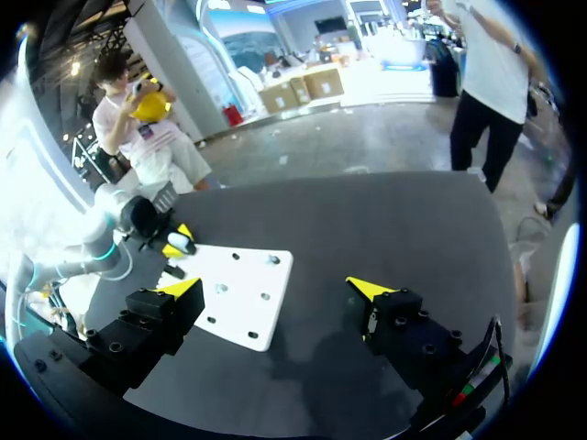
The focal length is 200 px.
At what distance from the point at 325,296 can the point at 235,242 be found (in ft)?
0.670

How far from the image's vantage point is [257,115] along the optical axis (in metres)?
3.194

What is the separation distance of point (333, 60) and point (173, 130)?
135.61 inches

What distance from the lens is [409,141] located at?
1.437 m

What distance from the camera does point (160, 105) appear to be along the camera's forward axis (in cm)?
82.3

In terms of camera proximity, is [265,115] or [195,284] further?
[265,115]

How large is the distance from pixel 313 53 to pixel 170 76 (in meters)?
2.727

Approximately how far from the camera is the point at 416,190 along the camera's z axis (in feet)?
0.926

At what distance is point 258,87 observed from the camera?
2824mm

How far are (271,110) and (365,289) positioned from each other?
3.322m

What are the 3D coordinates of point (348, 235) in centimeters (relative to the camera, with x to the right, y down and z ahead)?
(10.4, 3.3, 28.8)

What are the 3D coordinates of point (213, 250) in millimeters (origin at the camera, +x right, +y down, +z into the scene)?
(-139, 74, 371)

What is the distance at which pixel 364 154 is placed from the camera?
5.103ft

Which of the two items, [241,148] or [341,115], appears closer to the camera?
[341,115]

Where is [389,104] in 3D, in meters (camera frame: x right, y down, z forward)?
(1.466, -1.494, 2.052)

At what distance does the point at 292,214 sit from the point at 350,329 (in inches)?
8.95

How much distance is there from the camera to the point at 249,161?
7.374 ft

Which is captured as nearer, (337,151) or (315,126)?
(337,151)

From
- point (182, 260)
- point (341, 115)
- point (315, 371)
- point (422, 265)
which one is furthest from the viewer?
point (341, 115)

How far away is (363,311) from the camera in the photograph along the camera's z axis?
0.079 meters

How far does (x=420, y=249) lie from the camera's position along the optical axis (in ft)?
0.721

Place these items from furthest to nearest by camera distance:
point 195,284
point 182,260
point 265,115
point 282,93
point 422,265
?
point 265,115, point 282,93, point 182,260, point 422,265, point 195,284

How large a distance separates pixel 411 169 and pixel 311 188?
130.5 cm
